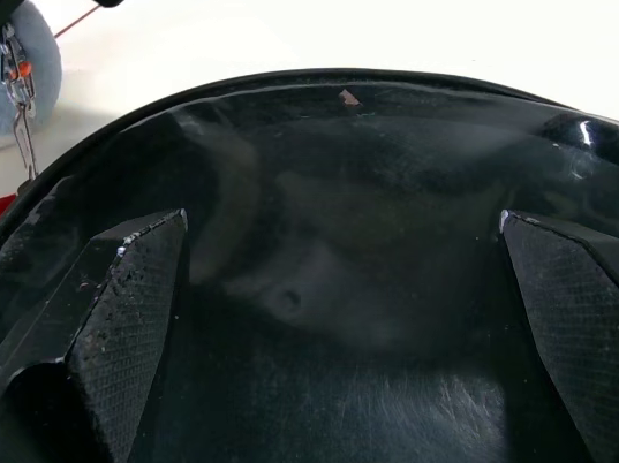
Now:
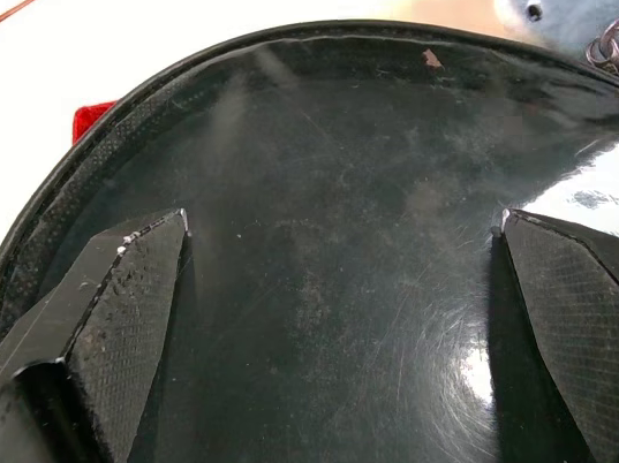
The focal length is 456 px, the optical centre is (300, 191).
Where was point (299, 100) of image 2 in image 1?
[231, 163]
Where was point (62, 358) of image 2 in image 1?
on the gripper
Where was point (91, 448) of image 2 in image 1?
on the gripper
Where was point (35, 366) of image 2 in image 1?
on the gripper
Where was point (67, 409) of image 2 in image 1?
on the gripper
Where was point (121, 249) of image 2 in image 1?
on the gripper
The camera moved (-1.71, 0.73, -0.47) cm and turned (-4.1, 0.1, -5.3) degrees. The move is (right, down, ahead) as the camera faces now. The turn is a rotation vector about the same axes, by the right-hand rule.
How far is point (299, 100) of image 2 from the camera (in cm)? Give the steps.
Same point in image 1: (231, 163)
Lens distortion: small
Corrected for the turn = (231, 163) rotated by (4.1, -0.1, 5.3) degrees = (234, 124)
Disparity in x = 234 - 299 = -65 px
Pixels from centre = 234 - 300 = -66 px
Depth = (focal length * move right - pixels from centre * move ahead) / disparity = (456 * (-1.71) - (-66) * (-0.47)) / (-65) = (-779.76 - 31.02) / (-65) = -810.78 / (-65) = 12.5 cm
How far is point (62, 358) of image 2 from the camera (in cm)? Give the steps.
Same point in image 1: it moves with the camera, so can't triangulate
Depth: about 5.5 cm
